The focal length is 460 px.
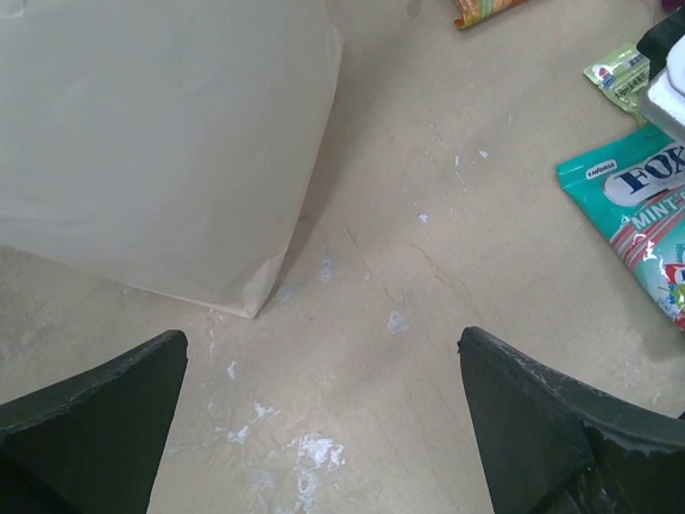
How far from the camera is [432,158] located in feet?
1.23

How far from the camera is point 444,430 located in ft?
1.09

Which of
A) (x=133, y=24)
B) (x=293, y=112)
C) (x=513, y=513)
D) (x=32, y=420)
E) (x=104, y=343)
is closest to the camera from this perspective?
(x=32, y=420)

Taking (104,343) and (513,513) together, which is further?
(104,343)

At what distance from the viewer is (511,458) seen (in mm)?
104

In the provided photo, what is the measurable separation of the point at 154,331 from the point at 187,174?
191 millimetres

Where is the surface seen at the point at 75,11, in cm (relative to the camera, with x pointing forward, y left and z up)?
(15.7, 9.1, 8.4)

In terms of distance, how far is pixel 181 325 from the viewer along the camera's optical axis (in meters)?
0.37

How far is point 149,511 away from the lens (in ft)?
1.14

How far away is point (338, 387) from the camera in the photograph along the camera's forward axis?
348 mm

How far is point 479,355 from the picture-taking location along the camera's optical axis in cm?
12.7

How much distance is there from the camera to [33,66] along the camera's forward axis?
0.528 ft

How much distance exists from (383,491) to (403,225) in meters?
0.20

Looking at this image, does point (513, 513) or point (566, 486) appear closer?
point (566, 486)

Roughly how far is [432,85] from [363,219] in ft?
0.42

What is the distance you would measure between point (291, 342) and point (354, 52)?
0.830 ft

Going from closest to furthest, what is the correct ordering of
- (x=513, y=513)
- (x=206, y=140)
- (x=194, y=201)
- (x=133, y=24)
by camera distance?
(x=513, y=513) → (x=133, y=24) → (x=206, y=140) → (x=194, y=201)

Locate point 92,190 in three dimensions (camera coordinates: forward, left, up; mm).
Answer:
(208, 112, 30)

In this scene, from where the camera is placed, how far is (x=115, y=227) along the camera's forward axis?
0.766 ft

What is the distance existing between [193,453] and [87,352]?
12.3 centimetres

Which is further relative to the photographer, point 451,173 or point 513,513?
point 451,173

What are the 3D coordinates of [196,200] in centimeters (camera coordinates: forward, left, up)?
(25.0, 7.9, 3.0)

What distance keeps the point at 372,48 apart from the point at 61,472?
1.303 feet
